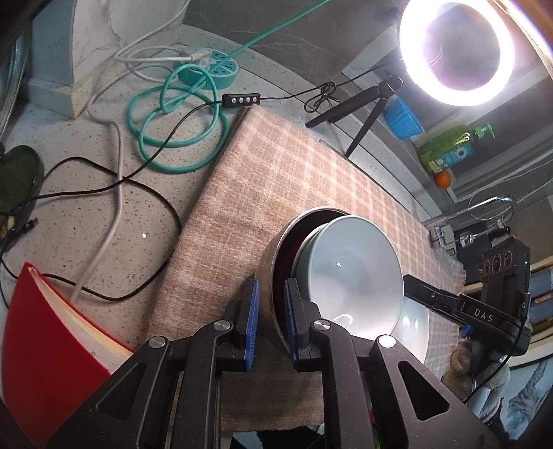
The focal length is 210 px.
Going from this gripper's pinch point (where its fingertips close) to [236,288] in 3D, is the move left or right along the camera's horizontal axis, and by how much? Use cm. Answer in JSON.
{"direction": "left", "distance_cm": 3.4}

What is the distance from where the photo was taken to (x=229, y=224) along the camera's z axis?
0.684 feet

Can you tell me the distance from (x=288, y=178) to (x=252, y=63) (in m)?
0.300

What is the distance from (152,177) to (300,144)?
0.214 m

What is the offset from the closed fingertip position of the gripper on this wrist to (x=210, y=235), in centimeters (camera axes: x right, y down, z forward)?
(-5.9, -2.9, 6.5)

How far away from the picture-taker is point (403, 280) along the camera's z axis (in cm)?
17.8

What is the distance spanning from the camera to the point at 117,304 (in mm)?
153

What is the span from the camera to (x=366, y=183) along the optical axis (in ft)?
1.227

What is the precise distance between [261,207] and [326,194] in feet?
0.367

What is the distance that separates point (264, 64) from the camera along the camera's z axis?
1.136ft

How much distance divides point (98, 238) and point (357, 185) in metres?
0.386

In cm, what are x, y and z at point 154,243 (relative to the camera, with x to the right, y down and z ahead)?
(-12.0, 1.4, 19.1)

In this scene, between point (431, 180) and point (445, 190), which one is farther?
point (445, 190)

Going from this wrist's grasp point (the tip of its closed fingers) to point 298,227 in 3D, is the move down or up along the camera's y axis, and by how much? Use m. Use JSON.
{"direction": "up", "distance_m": 0.036}

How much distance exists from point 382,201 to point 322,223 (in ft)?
0.928

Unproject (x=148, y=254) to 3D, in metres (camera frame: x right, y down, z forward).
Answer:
(-0.124, 0.025, 0.185)

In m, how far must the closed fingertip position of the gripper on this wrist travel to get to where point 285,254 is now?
0.026

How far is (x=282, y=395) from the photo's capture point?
0.585 feet

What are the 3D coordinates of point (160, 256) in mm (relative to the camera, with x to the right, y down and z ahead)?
(-113, 27, 191)

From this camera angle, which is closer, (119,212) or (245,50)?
(119,212)

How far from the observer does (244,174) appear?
0.234m

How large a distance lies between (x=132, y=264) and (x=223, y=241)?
0.315ft

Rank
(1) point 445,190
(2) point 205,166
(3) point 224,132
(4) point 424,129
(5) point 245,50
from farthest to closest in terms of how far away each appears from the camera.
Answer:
1. (1) point 445,190
2. (4) point 424,129
3. (5) point 245,50
4. (3) point 224,132
5. (2) point 205,166

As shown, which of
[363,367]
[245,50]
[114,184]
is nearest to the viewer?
[363,367]

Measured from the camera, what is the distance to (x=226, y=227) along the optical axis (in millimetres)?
206

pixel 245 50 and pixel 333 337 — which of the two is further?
pixel 245 50

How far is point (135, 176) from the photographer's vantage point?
0.197 metres
